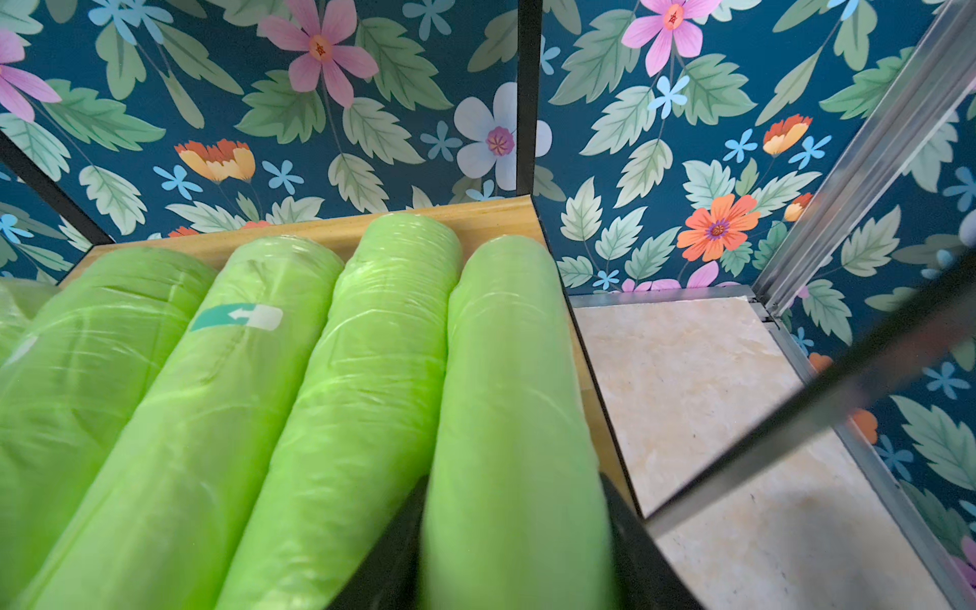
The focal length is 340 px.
> How far is the end green roll at (99, 339) laterally from where the fingertips are?
Maybe 5.5 inches to the left.
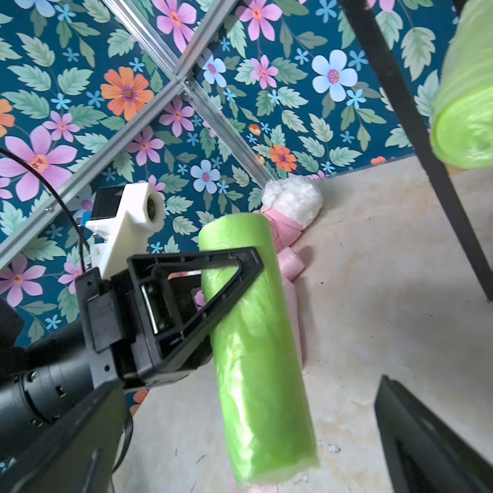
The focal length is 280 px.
> How far is the light green roll at (261, 385) laterally from where the fingertips are?
Maybe 0.3 inches to the right.
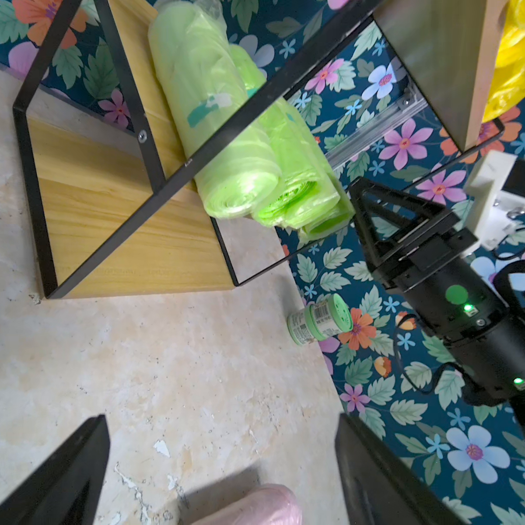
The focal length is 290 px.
> How far is the light green roll at (197, 73) laterally from where the fingertips are?
Maybe 0.7 inches to the left.
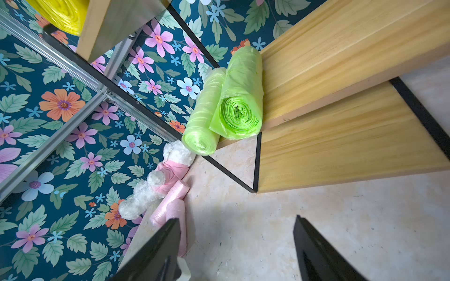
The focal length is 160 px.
> How far is the yellow roll at (64, 13) laterally from where the fingertips are?
Maybe 5.7 inches to the left.
